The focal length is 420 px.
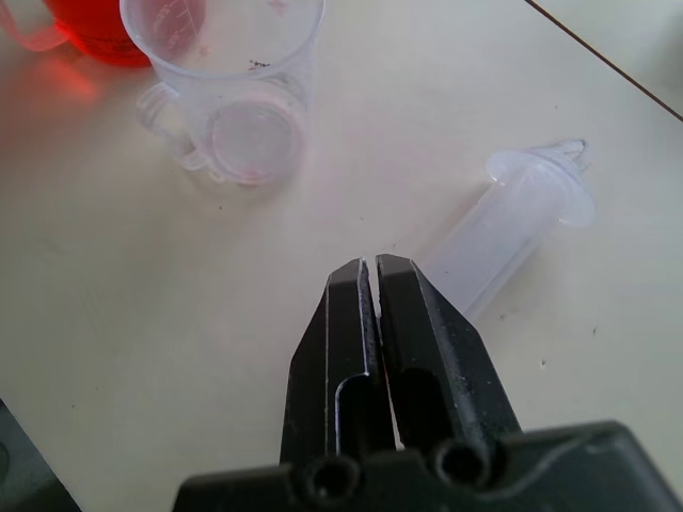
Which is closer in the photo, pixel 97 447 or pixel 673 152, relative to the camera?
pixel 97 447

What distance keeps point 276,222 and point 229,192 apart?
0.099 feet

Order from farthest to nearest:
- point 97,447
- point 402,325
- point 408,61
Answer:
1. point 408,61
2. point 97,447
3. point 402,325

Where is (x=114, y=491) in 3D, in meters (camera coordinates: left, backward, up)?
(0.096, -0.181, -0.102)

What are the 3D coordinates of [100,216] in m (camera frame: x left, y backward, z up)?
(0.119, -0.212, 0.021)

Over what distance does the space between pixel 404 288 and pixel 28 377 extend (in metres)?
0.20

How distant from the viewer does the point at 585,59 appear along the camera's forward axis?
29.5cm

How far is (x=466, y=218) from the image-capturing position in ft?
0.76

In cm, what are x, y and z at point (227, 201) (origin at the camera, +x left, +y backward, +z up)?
(5.7, -22.3, 3.0)

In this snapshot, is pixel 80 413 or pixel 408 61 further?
pixel 408 61

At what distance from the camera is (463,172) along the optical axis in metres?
0.24

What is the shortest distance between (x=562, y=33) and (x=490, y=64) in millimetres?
71

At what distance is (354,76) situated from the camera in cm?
25.8

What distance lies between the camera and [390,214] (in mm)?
232

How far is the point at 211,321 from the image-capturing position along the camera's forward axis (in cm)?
20.4

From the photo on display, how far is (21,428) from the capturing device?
184 mm

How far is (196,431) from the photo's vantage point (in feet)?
0.62

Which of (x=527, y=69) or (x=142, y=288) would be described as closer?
(x=142, y=288)

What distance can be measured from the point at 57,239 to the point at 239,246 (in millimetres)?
90

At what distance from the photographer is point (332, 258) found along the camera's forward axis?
0.726ft

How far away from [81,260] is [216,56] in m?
0.14

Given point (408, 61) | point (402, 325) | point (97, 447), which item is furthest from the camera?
point (408, 61)

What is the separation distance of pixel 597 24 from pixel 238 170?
0.947ft
